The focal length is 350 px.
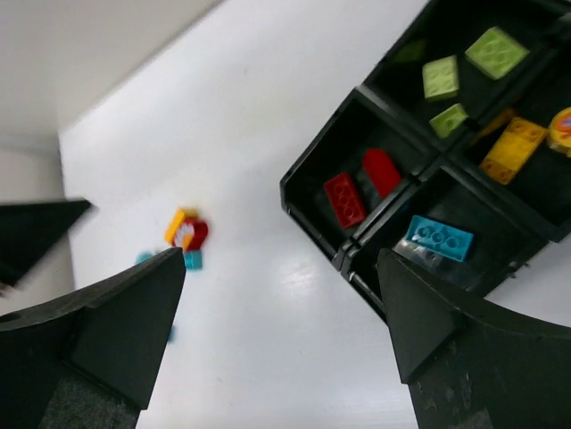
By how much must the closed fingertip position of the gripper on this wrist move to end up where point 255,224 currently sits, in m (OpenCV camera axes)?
(-0.052, 0.001, 0.393)

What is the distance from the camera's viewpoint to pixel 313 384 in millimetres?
477

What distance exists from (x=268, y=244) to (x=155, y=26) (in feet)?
1.45

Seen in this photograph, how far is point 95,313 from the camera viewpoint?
0.276 ft

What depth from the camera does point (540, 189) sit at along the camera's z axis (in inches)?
13.97

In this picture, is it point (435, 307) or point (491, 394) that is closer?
point (491, 394)

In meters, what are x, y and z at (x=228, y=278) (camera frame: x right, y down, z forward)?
(-0.104, 0.107, 0.563)

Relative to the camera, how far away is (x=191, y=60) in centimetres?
63.8

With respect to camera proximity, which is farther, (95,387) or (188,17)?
(188,17)

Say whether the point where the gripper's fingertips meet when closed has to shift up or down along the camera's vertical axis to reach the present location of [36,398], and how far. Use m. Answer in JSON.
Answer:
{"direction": "down", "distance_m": 0.017}

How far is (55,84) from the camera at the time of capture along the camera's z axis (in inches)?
27.28

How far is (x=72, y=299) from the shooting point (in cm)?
9.0

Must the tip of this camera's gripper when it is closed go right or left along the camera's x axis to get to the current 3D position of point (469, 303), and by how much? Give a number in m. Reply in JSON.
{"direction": "right", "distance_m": 0.050}

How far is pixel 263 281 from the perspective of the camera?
529 millimetres

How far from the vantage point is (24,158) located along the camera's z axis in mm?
843

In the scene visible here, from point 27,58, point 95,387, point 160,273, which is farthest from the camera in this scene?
point 27,58

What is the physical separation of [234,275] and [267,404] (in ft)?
0.64

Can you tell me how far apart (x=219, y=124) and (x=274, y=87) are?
0.12 meters

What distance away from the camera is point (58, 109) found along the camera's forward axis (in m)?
0.77

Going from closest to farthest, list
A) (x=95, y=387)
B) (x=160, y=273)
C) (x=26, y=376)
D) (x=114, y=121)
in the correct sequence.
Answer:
(x=26, y=376)
(x=95, y=387)
(x=160, y=273)
(x=114, y=121)

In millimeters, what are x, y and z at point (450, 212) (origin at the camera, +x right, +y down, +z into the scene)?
(179, 0, 398)

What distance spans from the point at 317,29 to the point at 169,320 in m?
0.49

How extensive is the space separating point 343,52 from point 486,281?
1.135ft

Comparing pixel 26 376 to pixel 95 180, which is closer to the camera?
pixel 26 376

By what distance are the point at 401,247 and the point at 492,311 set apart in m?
0.35

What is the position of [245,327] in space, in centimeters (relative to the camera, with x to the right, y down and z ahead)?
(-7.4, 17.9, 54.2)

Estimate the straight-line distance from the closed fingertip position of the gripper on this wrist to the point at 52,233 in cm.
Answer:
21.9
